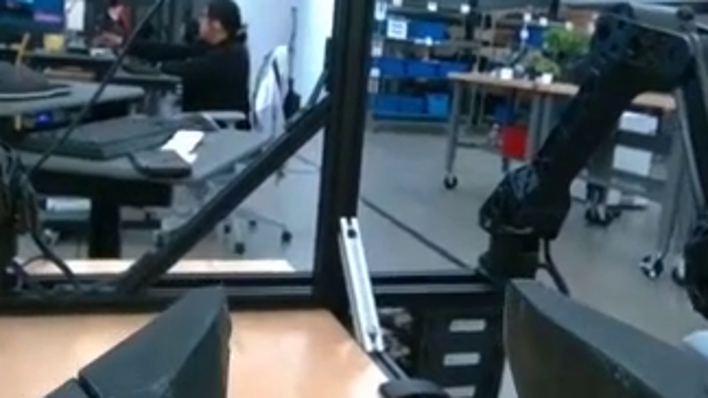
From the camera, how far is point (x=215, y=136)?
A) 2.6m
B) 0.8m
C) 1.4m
C
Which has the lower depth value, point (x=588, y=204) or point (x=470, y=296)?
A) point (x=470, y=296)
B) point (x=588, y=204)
A
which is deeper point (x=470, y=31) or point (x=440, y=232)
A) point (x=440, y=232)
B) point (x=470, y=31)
B
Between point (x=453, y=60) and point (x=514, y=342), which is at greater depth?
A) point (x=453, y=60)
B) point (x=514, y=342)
A
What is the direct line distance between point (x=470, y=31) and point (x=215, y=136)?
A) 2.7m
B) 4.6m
B
